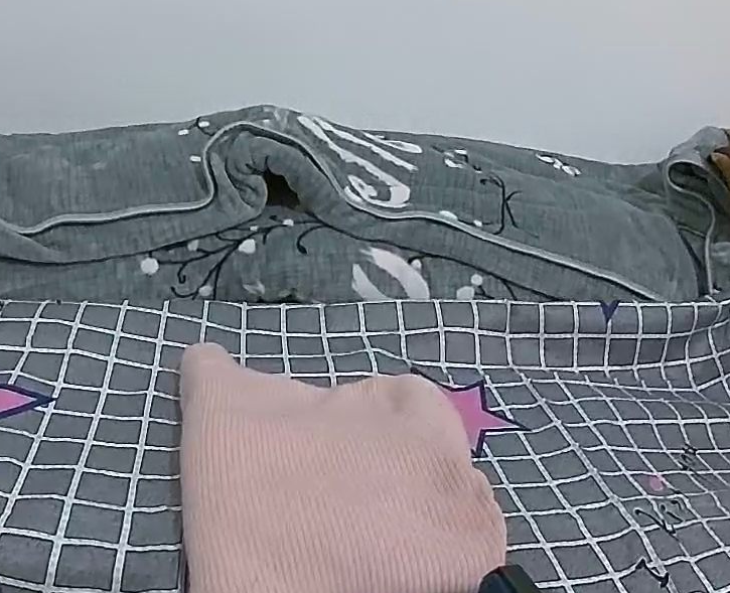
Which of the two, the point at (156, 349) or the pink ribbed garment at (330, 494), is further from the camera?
the point at (156, 349)
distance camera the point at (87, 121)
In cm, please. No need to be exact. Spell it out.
one hundred centimetres
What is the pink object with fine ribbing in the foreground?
It appears to be a piece of soft ribbed fabric, possibly a folded garment.
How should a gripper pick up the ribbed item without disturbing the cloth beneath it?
It should pinch only the ribbed fabric near an edge and lift gently, so that the cloth underneath is not caught.
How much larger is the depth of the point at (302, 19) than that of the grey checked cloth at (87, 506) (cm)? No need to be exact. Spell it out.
sixty-one centimetres
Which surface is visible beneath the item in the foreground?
A grey cloth with a white grid pattern and pink stars
